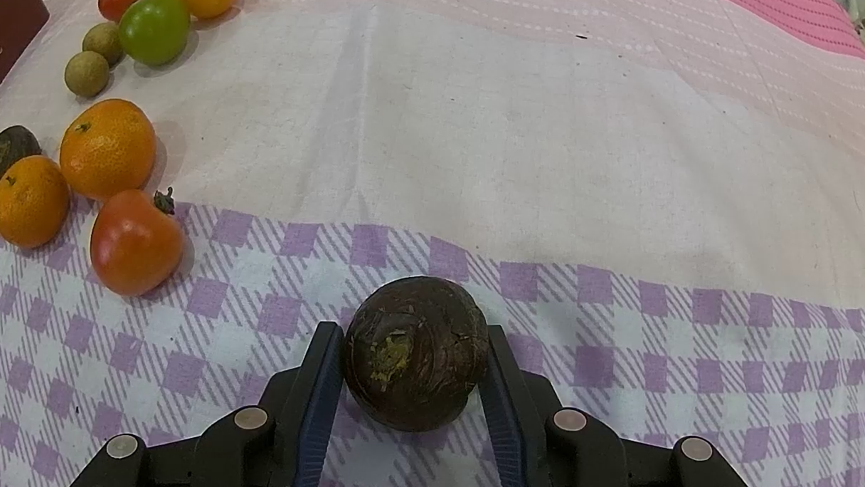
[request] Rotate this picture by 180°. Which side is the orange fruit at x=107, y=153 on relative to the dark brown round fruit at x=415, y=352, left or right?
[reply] right
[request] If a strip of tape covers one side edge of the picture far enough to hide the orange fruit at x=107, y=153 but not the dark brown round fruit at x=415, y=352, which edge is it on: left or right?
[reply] left
